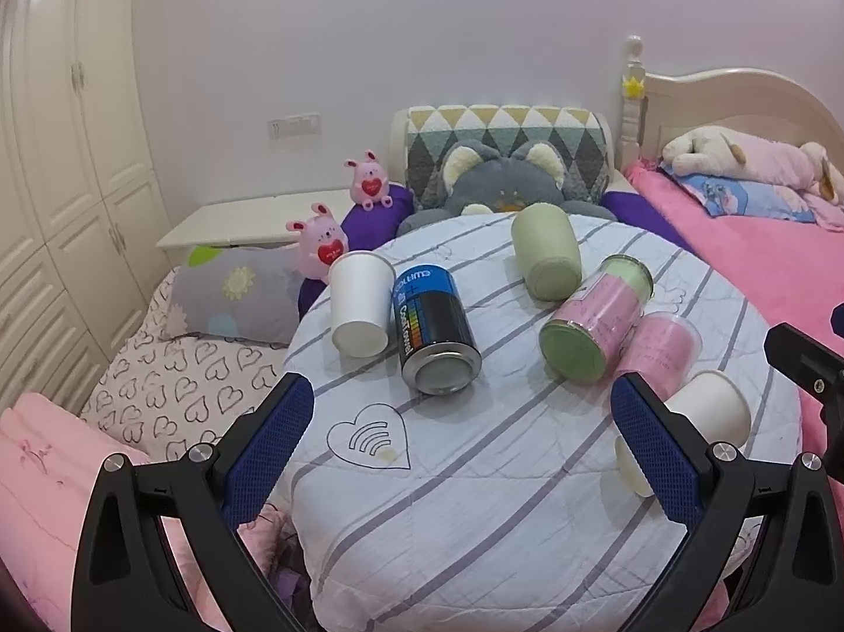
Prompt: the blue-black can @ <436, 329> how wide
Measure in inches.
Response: 2.4 in.

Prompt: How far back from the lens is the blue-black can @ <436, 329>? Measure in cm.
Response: 27.7 cm.

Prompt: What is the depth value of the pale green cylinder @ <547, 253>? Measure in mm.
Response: 375 mm.

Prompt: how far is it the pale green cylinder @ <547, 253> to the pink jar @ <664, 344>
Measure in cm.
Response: 16.1 cm.

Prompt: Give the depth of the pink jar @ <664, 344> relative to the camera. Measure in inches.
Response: 10.0 in.

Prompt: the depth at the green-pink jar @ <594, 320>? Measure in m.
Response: 0.277 m.

